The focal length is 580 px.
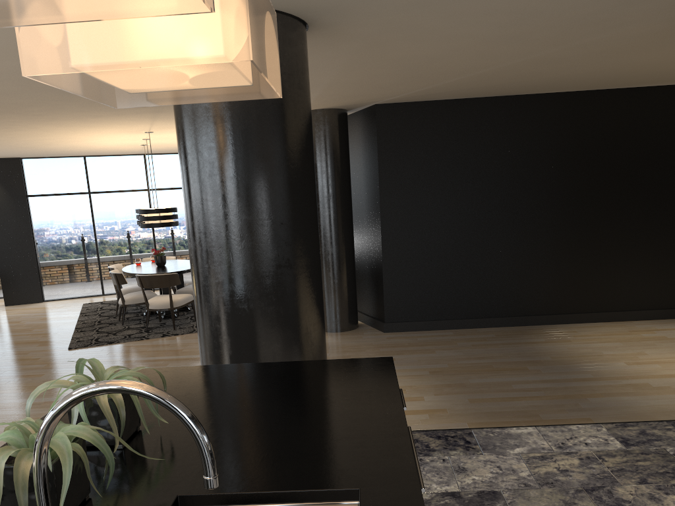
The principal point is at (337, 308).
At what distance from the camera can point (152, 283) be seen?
26.0 ft

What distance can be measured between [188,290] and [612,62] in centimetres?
632

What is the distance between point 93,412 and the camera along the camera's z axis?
63.4 inches

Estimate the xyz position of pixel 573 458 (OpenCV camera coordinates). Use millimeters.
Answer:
(1305, 828, 3222)

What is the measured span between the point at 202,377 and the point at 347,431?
802mm

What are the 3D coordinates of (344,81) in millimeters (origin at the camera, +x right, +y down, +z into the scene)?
(63, -2075, 5308)

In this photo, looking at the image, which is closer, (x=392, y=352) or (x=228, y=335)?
(x=228, y=335)

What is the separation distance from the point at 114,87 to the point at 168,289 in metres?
7.19

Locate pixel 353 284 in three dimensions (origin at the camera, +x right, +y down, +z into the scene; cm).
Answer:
(21, -30, 745)

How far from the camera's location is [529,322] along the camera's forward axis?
7.18m

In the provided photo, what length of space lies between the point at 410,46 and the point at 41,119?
4.48 meters

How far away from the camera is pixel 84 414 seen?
1.53 metres

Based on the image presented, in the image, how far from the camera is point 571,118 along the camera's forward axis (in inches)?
264

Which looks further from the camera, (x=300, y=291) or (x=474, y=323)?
(x=474, y=323)

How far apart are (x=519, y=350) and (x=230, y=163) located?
161 inches

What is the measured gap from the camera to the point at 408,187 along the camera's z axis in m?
6.93

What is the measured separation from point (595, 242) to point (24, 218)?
985cm

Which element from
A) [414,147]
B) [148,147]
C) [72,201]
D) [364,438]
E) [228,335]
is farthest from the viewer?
[72,201]

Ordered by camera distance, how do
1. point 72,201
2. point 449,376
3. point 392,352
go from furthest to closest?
1. point 72,201
2. point 392,352
3. point 449,376

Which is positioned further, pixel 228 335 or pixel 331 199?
pixel 331 199

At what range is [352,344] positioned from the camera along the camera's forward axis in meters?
6.78

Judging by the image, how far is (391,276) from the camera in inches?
281

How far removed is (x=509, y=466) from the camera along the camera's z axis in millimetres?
3169
